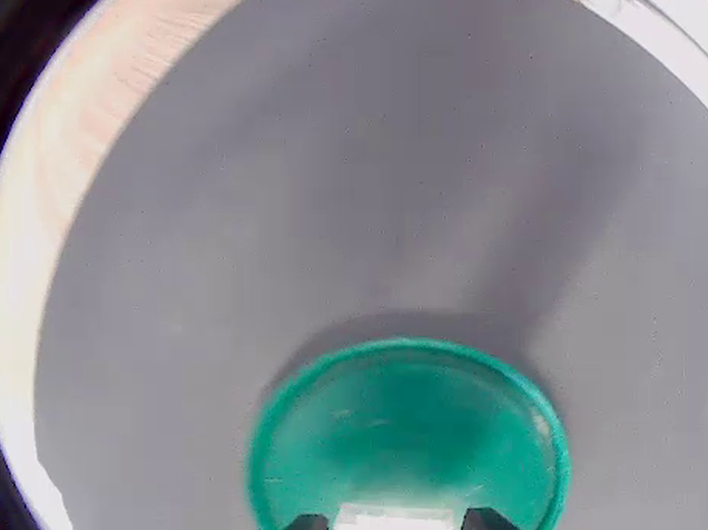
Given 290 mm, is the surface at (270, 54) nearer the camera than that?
Yes.
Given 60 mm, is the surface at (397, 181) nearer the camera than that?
No.
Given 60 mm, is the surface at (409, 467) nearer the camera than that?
No.
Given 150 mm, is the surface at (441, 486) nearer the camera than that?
Yes.
